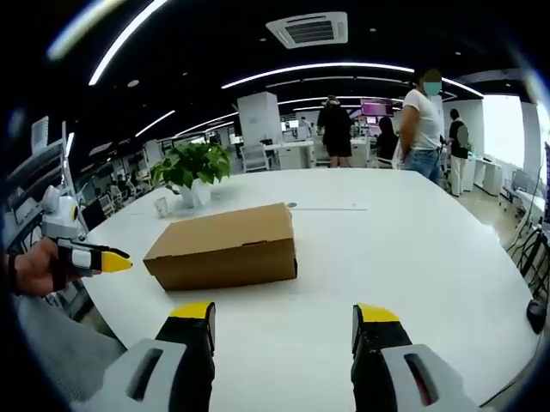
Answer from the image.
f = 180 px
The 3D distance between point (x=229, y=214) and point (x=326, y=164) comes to 118.5 inches.
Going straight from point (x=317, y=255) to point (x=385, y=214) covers 10.8 inches.
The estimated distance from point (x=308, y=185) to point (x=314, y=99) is 235.7 inches.
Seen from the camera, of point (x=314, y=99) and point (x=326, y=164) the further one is point (x=314, y=99).
